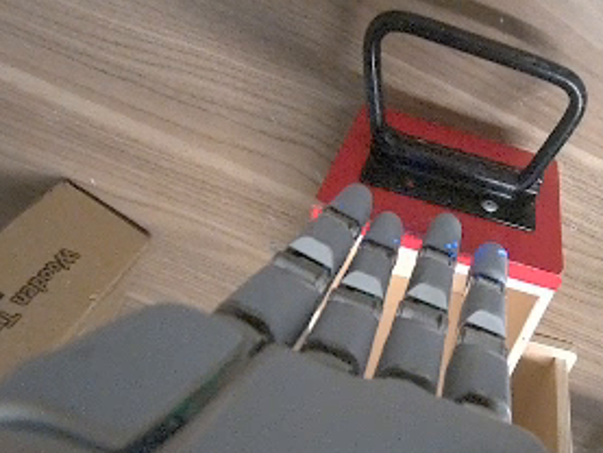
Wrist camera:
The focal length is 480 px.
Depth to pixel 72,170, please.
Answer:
0.397 m
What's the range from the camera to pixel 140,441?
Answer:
0.068 m
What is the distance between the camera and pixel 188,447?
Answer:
0.066 m
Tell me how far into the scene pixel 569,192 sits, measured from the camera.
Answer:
0.257 m
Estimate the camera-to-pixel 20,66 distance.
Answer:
0.353 m
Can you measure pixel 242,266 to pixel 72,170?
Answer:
0.126 m
